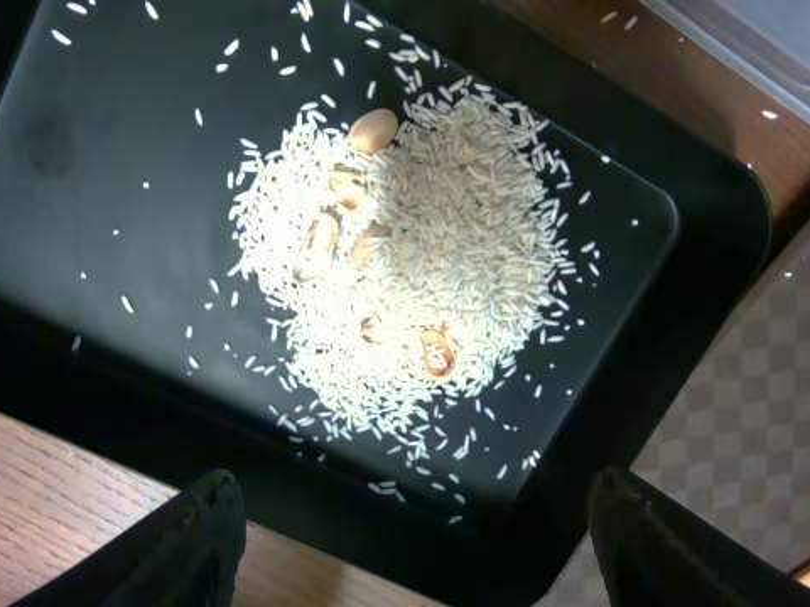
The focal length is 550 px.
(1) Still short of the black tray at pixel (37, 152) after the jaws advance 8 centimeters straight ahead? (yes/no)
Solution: Yes.
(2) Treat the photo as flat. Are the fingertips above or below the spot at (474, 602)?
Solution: Above.
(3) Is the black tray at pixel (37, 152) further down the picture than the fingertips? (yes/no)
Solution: No.
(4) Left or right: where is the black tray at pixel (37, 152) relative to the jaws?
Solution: Left.
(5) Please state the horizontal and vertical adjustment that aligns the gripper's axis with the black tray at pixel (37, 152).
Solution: Left 13.6 centimeters, up 3.5 centimeters.
